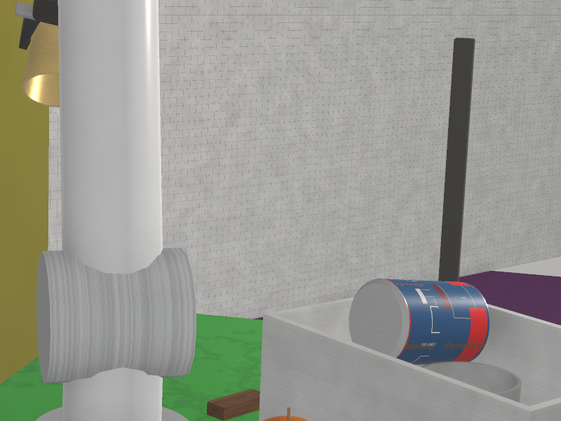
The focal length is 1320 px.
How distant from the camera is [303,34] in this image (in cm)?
479.7

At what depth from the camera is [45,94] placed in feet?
4.765

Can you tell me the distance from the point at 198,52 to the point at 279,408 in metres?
3.418

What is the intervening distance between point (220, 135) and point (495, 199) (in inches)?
63.17

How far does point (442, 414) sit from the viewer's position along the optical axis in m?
1.000

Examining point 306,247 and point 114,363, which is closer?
point 114,363

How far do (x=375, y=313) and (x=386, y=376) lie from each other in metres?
0.097

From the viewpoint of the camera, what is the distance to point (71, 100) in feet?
3.485

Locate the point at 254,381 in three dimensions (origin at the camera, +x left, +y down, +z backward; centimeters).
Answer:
(2.7, 17.5, -135.1)

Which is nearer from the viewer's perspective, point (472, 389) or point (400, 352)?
point (472, 389)

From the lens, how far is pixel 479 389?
0.975 meters

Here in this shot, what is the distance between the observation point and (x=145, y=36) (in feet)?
3.503

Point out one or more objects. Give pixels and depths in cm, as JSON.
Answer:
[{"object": "can", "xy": [421, 320], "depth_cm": 111.4}]

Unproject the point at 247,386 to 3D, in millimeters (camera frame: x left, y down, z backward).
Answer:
(34, 178, -1333)

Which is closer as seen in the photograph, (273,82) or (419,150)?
(273,82)

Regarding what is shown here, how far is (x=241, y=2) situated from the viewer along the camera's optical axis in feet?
15.007

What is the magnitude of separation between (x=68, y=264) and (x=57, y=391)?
286 millimetres

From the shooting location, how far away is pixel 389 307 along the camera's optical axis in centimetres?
111.8
